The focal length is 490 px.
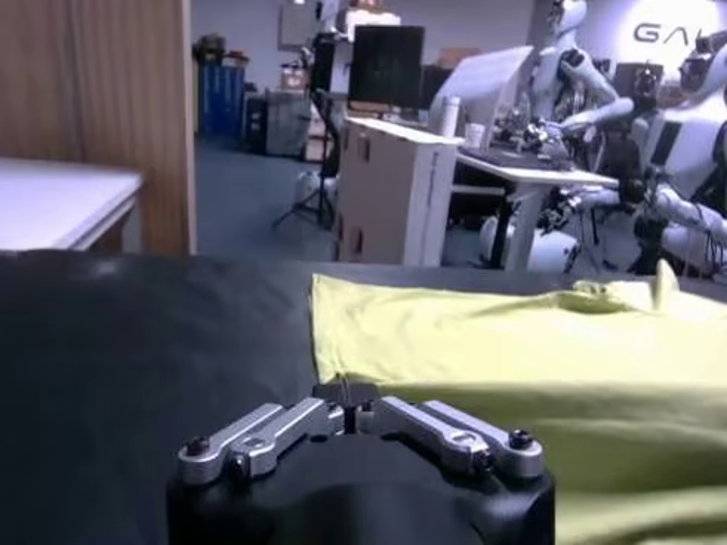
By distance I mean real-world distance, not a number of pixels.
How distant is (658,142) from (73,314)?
2187 millimetres

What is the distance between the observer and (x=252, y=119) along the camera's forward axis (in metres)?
6.484

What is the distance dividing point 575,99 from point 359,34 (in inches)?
55.28

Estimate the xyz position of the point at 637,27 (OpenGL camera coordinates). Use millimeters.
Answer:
(3762, 3379, -6983)

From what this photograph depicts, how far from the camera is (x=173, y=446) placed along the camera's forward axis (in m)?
0.292

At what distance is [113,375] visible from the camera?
34.8cm

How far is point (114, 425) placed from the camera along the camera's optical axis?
301 mm

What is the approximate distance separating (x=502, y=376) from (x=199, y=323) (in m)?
0.270

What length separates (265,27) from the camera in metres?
6.599

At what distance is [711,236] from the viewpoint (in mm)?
1754

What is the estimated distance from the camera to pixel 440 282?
0.597 meters

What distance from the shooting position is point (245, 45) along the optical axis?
261.28 inches

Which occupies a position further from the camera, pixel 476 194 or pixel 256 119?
pixel 256 119

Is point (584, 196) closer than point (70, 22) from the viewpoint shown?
No

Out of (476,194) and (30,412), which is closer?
(30,412)

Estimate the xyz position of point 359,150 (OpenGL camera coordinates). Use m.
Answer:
(-0.018, 0.405, -1.621)

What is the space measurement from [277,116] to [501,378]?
6096 millimetres
